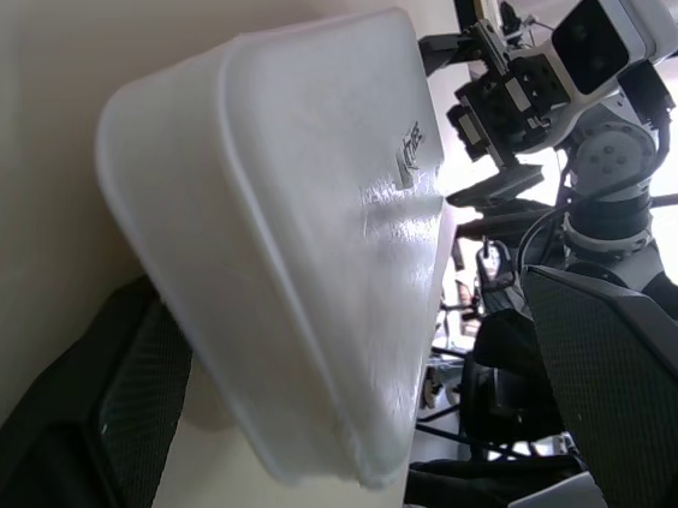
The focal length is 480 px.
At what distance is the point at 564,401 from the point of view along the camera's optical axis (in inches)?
3.36

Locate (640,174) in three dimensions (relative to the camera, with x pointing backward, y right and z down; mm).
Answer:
(-314, 199, -53)

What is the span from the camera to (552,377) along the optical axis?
90mm

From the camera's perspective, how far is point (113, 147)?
0.215 ft

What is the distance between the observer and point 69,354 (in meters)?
0.063

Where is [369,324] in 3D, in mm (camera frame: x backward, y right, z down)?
(-87, 6, 13)

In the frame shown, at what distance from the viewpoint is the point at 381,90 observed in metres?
0.134

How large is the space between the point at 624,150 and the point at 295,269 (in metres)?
0.320

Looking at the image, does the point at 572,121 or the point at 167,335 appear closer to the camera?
the point at 167,335

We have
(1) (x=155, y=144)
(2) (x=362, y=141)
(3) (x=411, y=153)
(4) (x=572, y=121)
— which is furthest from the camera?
(4) (x=572, y=121)

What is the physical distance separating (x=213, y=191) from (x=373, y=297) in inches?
1.70

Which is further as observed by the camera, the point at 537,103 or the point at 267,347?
the point at 537,103

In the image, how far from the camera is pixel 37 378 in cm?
6.0

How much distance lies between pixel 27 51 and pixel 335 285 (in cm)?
6.5

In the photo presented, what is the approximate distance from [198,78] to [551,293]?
0.237 ft

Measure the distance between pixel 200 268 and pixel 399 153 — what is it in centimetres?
8.9

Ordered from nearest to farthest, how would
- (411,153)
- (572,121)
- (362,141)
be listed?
(362,141)
(411,153)
(572,121)

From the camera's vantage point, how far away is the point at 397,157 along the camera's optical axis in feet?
0.452

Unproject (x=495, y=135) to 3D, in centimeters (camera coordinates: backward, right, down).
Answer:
(-28.1, 9.3, -7.1)

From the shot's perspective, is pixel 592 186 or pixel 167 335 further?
pixel 592 186

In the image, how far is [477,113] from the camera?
0.285 m

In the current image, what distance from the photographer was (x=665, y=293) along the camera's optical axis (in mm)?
375

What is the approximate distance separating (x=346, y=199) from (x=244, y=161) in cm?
3.4
